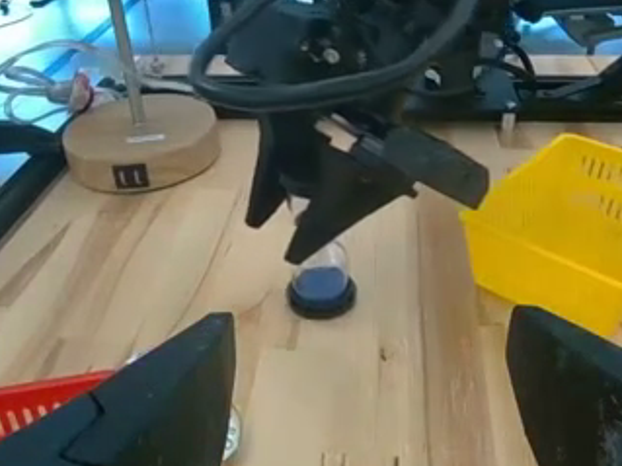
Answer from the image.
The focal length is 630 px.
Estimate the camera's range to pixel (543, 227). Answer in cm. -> Depth: 47.0 cm.
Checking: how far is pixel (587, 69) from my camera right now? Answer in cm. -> Its depth is about 71.5 cm.
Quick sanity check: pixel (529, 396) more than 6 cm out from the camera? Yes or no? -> yes
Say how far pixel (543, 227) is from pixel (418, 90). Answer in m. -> Approximately 0.226 m.
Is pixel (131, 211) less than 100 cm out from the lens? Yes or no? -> yes
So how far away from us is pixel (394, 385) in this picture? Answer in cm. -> That's 35.8 cm.
